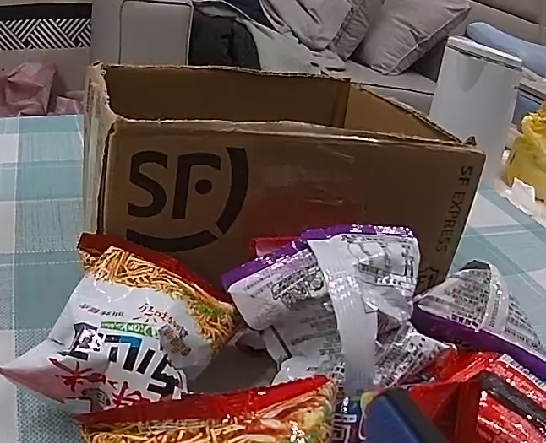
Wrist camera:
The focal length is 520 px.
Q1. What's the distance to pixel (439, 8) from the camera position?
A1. Looks like 97.7 inches.

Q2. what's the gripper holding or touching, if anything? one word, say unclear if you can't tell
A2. Unclear

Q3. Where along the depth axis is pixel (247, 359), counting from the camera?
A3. 13.0 inches or so.

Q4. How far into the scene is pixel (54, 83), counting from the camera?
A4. It's 99.5 inches away.

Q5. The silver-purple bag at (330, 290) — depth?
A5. Around 10.1 inches.

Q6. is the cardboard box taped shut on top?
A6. No, its top is open.

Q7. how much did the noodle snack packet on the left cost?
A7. Can't tell from the photo.

